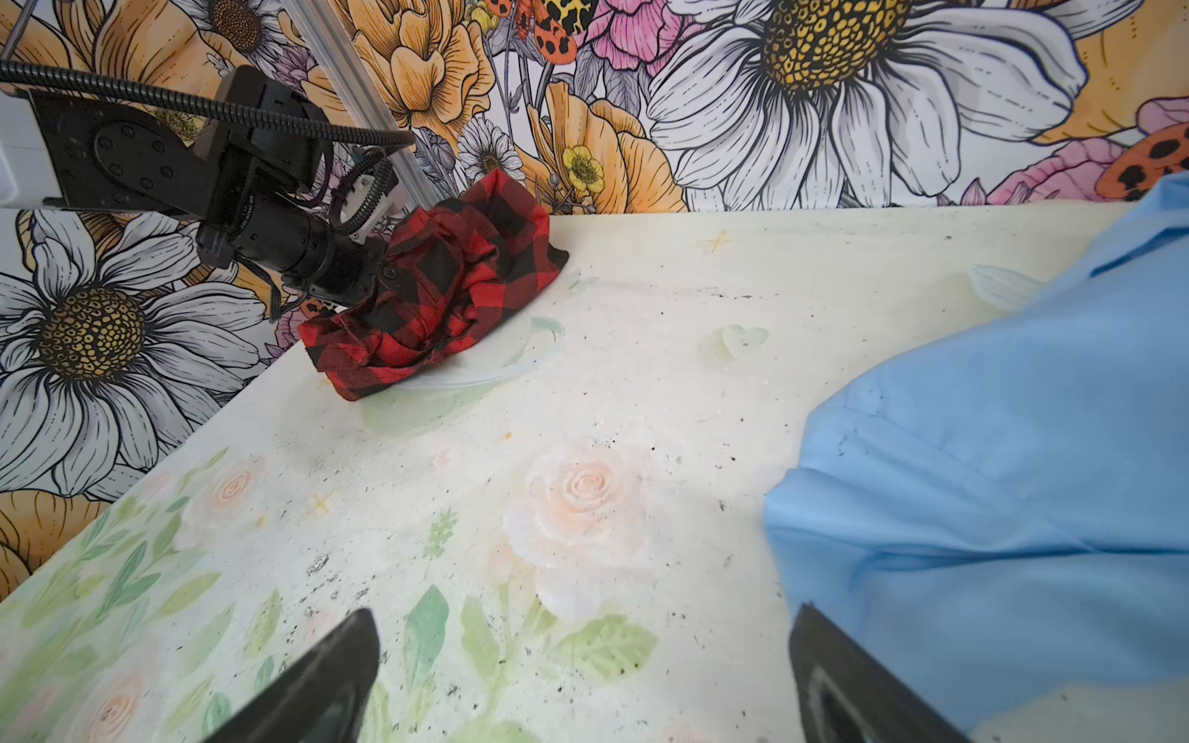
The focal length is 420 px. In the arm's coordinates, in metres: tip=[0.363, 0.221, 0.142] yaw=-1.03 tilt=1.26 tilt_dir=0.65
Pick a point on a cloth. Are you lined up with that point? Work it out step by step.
Cloth: pixel (472, 259)
Spot straight below the gripper: (680, 724)
Gap right in the image ≈ -0.145 m
Gap up in the image ≈ 0.368 m
Image right, in the arm's axes = (cos(yaw), sin(yaw)) = (cos(-1.03), sin(-1.03)) = (0.515, -0.857)
Image up, in the arm's axes = (-sin(yaw), cos(yaw)) = (0.857, 0.515)
Move = gap right × image right + gap up × image up = -0.145 × (0.515, -0.857) + 0.368 × (0.857, 0.515) = (0.241, 0.314) m
New position = tip + move = (0.363, 0.221) + (0.241, 0.314) = (0.604, 0.535) m
Length of the move = √(0.241² + 0.314²) = 0.396 m
Lined up (within 0.02 m)? 0.396 ≥ 0.02, so no
